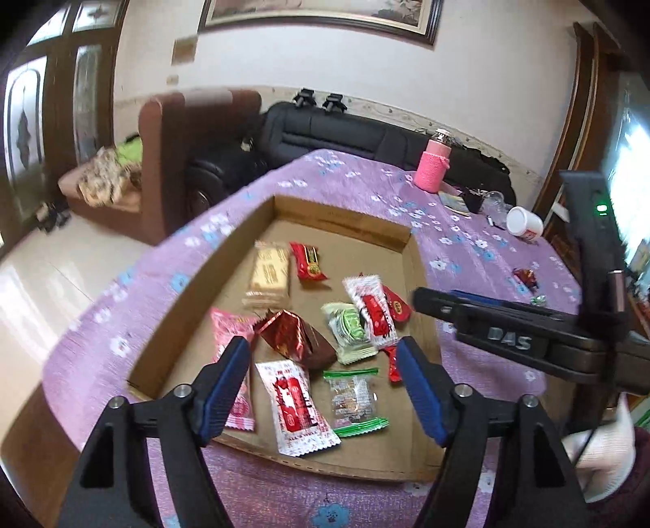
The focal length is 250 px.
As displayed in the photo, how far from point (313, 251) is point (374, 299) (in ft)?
0.29

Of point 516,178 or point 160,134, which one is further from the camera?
point 516,178

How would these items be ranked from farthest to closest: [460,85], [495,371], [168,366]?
[460,85]
[495,371]
[168,366]

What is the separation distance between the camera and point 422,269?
0.27 metres

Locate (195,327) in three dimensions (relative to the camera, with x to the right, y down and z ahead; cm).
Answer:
(-11.1, 4.7, 19.3)

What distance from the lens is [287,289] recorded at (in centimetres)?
24.0

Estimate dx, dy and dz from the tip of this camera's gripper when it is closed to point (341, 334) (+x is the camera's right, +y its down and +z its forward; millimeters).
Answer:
(16, 16, 71)

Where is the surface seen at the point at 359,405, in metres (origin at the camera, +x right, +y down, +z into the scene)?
(0.025, 0.091, 0.152)

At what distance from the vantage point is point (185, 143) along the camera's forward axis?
3.486 ft

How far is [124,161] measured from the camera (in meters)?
1.32

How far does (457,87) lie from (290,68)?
1230 millimetres

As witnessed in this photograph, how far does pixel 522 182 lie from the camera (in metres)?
1.43

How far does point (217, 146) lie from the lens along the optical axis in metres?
1.32

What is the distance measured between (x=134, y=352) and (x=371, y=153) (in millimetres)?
1597

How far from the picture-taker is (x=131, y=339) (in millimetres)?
158

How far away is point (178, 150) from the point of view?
1.04 meters

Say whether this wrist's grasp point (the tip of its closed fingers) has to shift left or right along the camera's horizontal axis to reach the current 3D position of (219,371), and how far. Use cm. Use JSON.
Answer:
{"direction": "left", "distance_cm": 3.9}

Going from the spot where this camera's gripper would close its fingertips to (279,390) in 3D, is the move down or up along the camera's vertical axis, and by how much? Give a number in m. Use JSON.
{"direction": "down", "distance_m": 0.045}

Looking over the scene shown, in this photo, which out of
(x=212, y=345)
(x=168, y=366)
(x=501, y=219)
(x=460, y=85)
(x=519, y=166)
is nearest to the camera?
(x=168, y=366)

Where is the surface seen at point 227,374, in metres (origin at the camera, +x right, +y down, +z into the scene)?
(-0.036, 0.038, 0.083)

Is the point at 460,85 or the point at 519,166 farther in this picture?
the point at 519,166

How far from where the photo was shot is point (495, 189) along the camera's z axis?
4.419ft

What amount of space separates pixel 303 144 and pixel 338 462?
65.25 inches

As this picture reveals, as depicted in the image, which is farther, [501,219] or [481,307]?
[501,219]

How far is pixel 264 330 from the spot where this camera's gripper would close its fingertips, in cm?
6.0

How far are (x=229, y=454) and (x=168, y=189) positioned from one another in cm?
139.0

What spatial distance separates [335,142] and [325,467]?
1.64 metres
